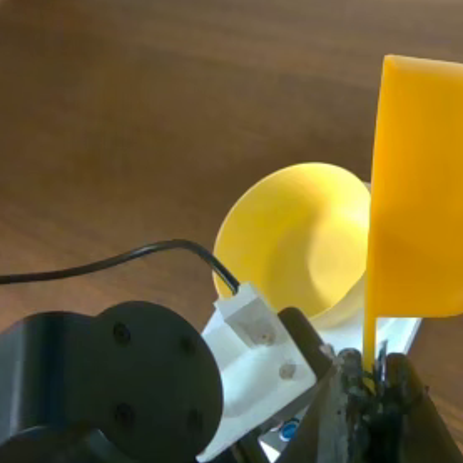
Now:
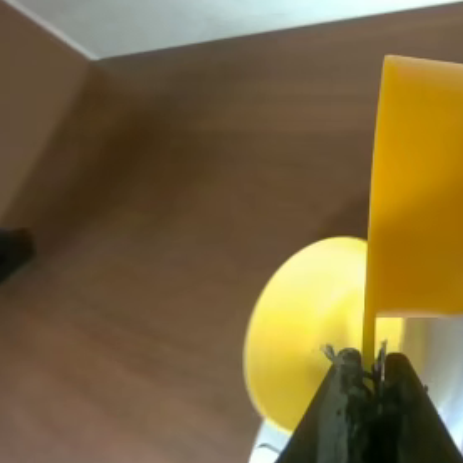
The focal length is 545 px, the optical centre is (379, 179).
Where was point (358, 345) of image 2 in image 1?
[316, 263]
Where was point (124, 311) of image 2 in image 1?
[59, 210]
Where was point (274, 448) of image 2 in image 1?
[217, 347]
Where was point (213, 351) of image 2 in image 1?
[156, 258]
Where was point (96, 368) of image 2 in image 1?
[19, 260]
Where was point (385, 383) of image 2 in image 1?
on the gripper
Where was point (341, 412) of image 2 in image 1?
on the gripper
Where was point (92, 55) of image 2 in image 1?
out of view
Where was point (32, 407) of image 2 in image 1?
out of view
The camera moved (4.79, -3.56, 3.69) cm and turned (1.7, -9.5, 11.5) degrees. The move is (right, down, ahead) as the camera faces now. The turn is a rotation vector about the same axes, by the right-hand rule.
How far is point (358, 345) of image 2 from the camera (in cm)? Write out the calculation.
Same point in image 1: (316, 263)
Lens distortion: small
With the camera's turn undone = (316, 263) rotated by (-1.7, 9.5, -11.5) degrees = (426, 281)
Parallax in x = 426 − 358 = 68 px
Pixels from centre = 426 − 379 = 47 px
Depth = (focal length × move right − pixels from centre × move ahead) / parallax = (545 × 4.79 − 47 × 3.69) / 68 = (2610.55 − 173.43) / 68 = 2437.12 / 68 = 35.8 cm
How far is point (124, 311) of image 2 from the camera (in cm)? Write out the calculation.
Same point in image 1: (59, 210)
Lens distortion: small
With the camera's turn undone = (59, 210) rotated by (-1.7, 9.5, -11.5) degrees = (182, 273)
Parallax in x = 182 − 124 = 58 px
Pixels from centre = 182 − 379 = -197 px
Depth = (focal length × move right − pixels from centre × move ahead) / parallax = (545 × 4.79 − (-197) × 3.69) / 58 = (2610.55 − (-726.93)) / 58 = 3337.48 / 58 = 57.5 cm
